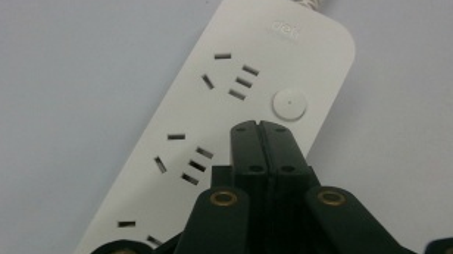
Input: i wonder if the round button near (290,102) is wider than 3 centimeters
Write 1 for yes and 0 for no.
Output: 0
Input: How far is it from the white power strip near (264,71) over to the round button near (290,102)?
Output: Roughly 19 millimeters in a straight line.
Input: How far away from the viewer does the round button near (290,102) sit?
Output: Around 138 millimeters.
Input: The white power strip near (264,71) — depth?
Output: The depth is 143 millimeters.
